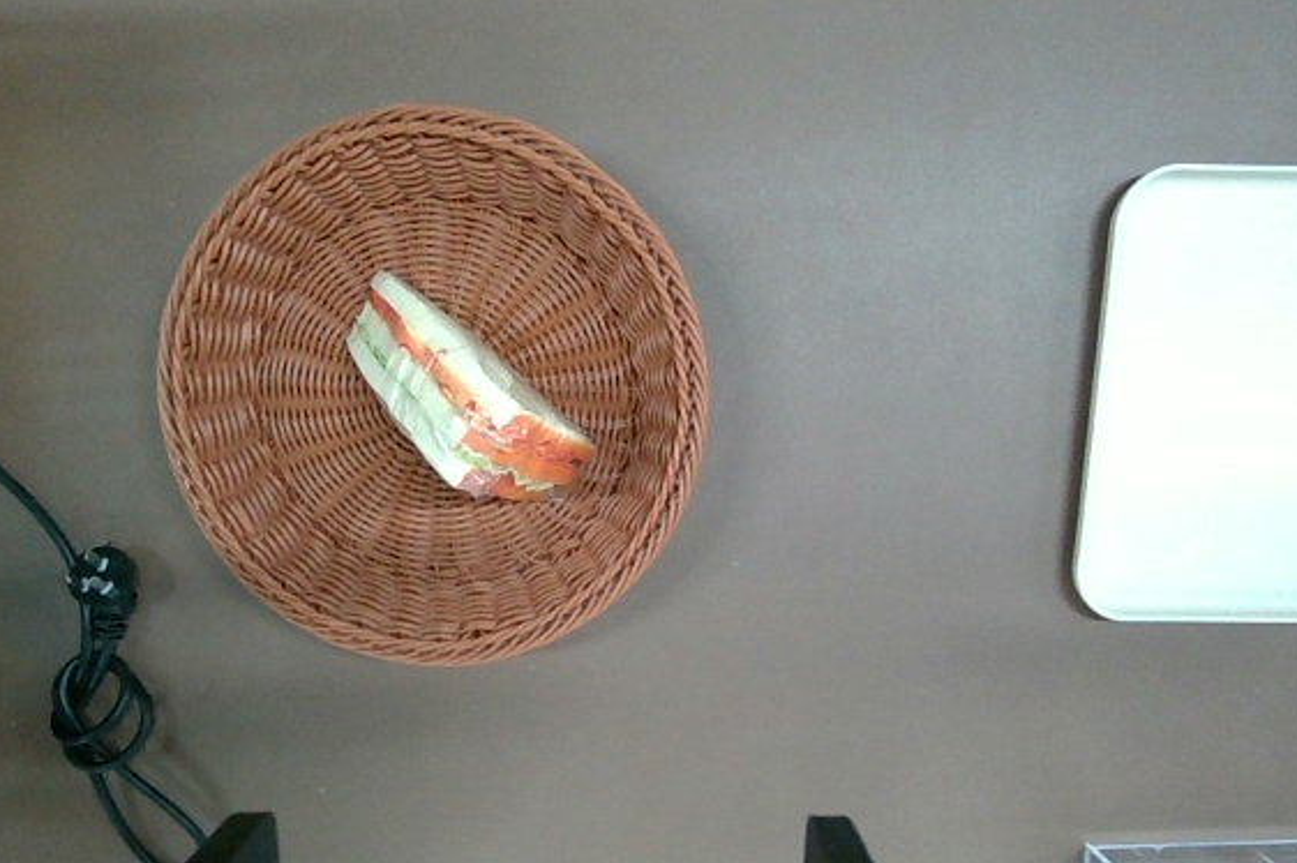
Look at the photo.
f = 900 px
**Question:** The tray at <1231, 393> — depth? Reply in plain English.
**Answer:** It's 528 mm away.

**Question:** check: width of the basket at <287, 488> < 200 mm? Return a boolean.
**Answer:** False

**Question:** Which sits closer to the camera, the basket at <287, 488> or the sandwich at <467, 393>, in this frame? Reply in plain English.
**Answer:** That would be the sandwich.

